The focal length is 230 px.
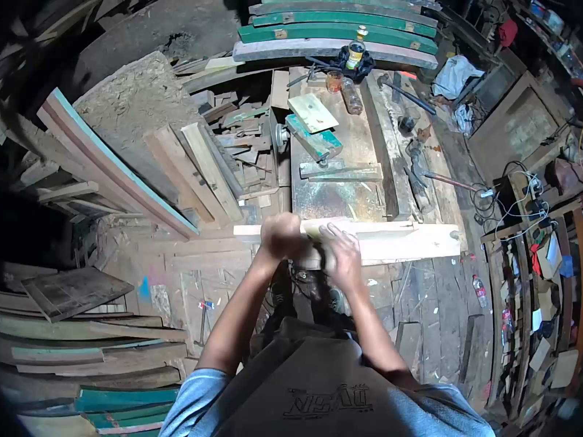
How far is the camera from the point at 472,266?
129.7 centimetres

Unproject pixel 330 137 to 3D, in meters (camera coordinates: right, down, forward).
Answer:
(0.128, -0.271, 0.708)

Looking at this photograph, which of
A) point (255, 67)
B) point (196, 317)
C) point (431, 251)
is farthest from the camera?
point (196, 317)

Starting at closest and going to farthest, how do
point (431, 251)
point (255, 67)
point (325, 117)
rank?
point (431, 251) < point (325, 117) < point (255, 67)

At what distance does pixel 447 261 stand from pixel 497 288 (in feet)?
2.025

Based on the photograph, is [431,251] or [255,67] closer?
[431,251]

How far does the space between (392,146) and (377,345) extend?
56.2cm

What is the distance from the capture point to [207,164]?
1.015m

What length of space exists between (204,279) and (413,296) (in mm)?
1439

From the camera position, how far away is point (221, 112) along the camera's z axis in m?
0.971

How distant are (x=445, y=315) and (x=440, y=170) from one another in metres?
1.183

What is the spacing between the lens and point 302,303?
134.9 cm

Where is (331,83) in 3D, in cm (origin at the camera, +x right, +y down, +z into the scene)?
(16.6, -58.1, 82.5)

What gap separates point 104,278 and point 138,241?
46.9 centimetres

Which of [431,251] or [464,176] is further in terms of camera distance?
[464,176]

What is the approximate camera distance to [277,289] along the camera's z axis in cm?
135.1

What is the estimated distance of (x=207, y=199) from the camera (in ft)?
3.952

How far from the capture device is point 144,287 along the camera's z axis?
1383 millimetres

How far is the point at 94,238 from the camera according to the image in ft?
4.922

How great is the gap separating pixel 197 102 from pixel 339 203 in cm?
97.4

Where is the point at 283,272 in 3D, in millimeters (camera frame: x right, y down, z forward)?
(-53, 343, 1397)

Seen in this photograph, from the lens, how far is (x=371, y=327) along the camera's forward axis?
1.374ft
